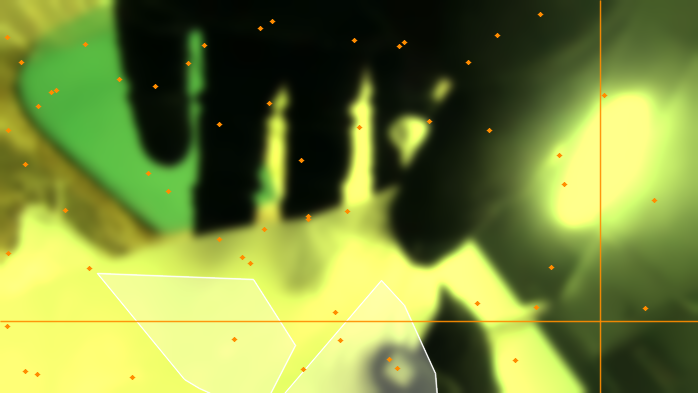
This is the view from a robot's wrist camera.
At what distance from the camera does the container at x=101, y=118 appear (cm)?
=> 26cm
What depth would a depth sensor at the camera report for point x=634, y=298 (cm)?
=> 261cm
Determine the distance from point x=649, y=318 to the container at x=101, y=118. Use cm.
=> 364cm
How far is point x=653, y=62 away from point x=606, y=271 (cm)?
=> 164cm
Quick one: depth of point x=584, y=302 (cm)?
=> 298cm
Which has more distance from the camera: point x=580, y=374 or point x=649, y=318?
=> point x=580, y=374
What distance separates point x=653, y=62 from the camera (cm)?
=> 203cm
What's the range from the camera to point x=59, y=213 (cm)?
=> 25cm
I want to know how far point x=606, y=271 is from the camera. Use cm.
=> 270cm
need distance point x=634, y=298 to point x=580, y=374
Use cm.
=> 97cm
